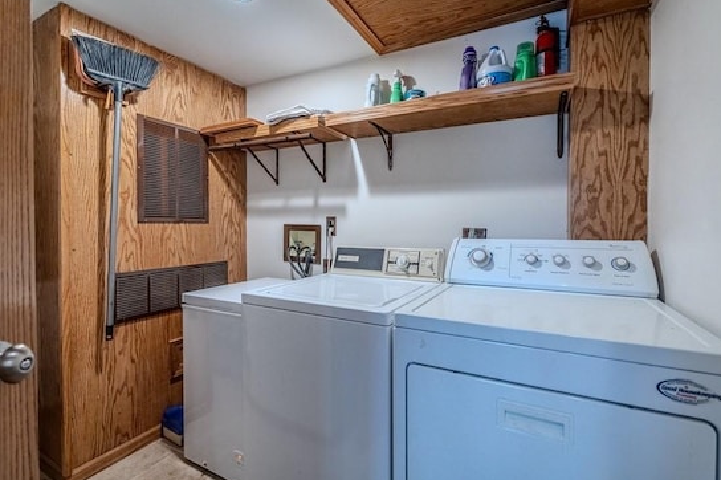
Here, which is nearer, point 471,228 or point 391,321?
point 391,321

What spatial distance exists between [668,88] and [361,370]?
1341mm

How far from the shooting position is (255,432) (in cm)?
132

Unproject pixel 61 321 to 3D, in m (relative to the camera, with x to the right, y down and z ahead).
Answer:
(-1.38, 0.37, 1.68)

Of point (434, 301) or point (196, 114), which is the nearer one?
point (434, 301)

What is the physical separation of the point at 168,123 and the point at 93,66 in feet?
1.54

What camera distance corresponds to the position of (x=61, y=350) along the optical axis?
1685mm

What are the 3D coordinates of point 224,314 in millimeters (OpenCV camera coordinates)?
(-632, 349, 1649)

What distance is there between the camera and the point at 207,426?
5.80 feet

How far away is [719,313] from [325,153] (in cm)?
190

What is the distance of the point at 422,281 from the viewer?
158 cm

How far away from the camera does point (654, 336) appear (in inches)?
29.6

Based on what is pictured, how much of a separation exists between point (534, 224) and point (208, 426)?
1873mm

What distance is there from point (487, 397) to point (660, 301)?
74 centimetres

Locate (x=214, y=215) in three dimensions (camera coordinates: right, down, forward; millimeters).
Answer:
(-972, -169, 2329)

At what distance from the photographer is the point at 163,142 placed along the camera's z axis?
6.69 feet

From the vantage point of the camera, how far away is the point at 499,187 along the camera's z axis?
64.7 inches

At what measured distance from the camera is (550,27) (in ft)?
4.66

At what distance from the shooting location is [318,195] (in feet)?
7.21

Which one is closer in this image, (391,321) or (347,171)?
(391,321)

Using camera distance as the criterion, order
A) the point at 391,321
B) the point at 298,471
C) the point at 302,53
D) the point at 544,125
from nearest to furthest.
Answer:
the point at 391,321
the point at 298,471
the point at 544,125
the point at 302,53

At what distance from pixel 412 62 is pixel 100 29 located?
5.22 ft

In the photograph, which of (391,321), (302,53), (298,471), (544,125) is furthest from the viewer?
(302,53)
